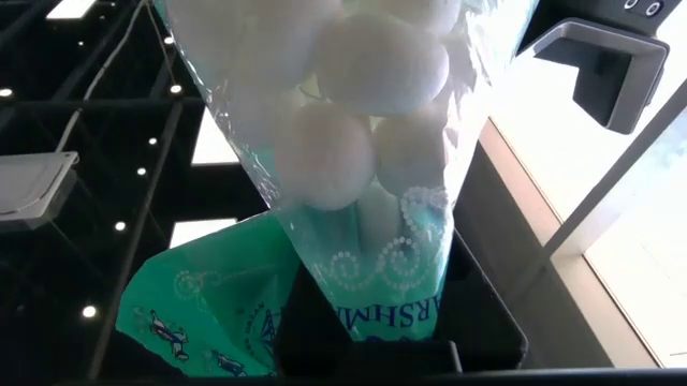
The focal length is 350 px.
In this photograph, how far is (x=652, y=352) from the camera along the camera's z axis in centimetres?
160.3

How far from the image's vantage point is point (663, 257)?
1.777 m

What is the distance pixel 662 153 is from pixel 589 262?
715 mm

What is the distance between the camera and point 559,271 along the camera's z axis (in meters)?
1.863

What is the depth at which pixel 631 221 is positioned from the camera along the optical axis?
192.5 centimetres

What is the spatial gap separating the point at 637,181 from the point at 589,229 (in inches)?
13.67

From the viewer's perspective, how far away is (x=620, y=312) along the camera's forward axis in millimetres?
1724

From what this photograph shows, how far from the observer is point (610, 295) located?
5.870 ft

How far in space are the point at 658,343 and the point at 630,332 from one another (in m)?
0.118

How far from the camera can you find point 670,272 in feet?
5.762

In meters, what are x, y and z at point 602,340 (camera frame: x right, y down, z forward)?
(1.235, 0.699, 1.638)

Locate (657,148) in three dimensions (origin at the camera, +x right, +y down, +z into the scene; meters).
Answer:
(1.301, -0.184, 1.425)

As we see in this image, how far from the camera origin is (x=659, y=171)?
151.3 cm

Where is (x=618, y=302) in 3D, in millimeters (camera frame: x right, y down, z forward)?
(1409, 560, 1760)

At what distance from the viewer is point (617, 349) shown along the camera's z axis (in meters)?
1.615

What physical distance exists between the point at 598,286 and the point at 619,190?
1.811 ft
